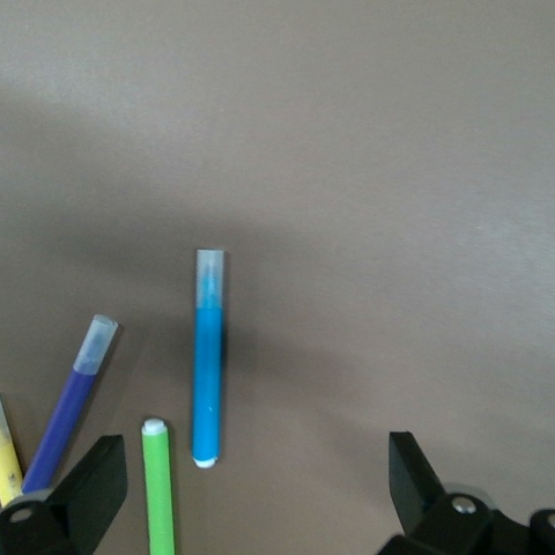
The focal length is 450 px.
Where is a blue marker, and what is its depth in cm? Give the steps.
Position in the image: (208, 315)
Edges: (205, 467), (210, 250)
Apparent span = sqrt((210 - 205)^2 + (467 - 250)^2) = 217 px
True span: about 13.1 cm
Distance from the camera = focal length * true span / apparent span = 450 * 13.1 / 217 = 27.2 cm
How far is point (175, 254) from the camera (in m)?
0.273
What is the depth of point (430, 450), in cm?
26.1
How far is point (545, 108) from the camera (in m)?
0.240
